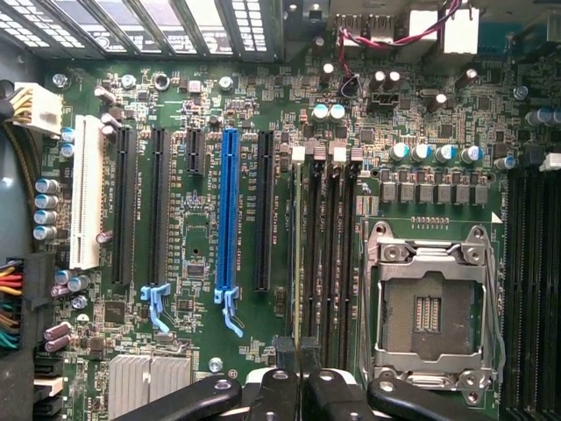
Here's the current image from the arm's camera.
Could you estimate how far the spot at pixel [429, 217] is from the camera? Answer in a sentence.
=> Along the camera's viewing axis, the spot at pixel [429, 217] is 7.8 inches out.
Tell me the distance from the camera to the spot at pixel [209, 306]. Answer in a sentence.
=> The z-distance from the camera to the spot at pixel [209, 306] is 8.0 inches.
I want to know how far the spot at pixel [355, 187] is from the camera. Answer in a sentence.
=> Along the camera's viewing axis, the spot at pixel [355, 187] is 7.8 inches out.
Roughly how far is the spot at pixel [54, 393] from the spot at pixel [76, 149] in the actual scene? Answer in a sentence.
=> The spot at pixel [76, 149] lies at a distance from the spot at pixel [54, 393] of about 5.6 inches.
I want to know how far the spot at pixel [24, 264] is from the camera. Answer in a sentence.
=> The photo places the spot at pixel [24, 264] at a depth of 7.2 inches.
distance camera the spot at pixel [76, 149]
Answer in a sentence.
=> The distance from the camera to the spot at pixel [76, 149] is 7.5 inches.
How much distance separates the camera from the spot at pixel [54, 393]? Tell me briefly.
=> The spot at pixel [54, 393] sits 7.8 inches from the camera.
